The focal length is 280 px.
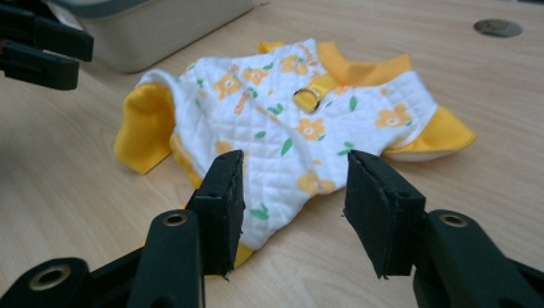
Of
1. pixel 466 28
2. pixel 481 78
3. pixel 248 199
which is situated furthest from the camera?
pixel 466 28

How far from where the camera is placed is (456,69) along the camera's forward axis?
0.289 metres

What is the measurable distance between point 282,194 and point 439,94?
0.195 m

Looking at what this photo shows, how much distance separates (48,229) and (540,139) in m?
0.389

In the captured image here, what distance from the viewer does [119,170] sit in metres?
0.247

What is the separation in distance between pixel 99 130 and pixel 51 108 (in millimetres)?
92

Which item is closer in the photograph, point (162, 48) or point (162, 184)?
point (162, 184)

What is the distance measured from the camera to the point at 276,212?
0.178 meters

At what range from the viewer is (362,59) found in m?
0.321

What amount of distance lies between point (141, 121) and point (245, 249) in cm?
13.2

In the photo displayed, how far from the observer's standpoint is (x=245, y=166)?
190mm

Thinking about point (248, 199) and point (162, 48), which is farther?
point (162, 48)

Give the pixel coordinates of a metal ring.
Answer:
(307, 98)

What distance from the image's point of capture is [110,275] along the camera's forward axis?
0.203 feet

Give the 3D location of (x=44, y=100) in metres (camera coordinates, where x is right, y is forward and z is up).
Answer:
(-0.279, 0.340, 0.065)

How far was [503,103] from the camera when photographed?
9.78 inches

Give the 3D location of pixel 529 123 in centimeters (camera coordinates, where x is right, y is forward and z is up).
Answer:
(21.3, 22.9, 2.5)

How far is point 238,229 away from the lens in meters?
0.086
